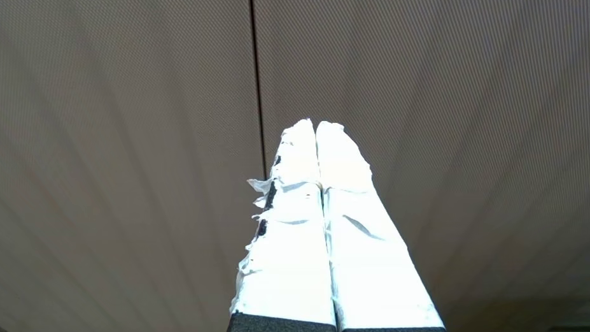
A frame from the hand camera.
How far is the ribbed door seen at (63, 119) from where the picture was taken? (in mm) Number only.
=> 282
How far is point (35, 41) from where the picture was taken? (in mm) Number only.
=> 234
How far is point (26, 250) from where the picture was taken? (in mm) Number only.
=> 421
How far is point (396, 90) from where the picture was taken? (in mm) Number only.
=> 268
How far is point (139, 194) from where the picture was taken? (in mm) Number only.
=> 351
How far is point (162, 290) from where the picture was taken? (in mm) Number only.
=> 508
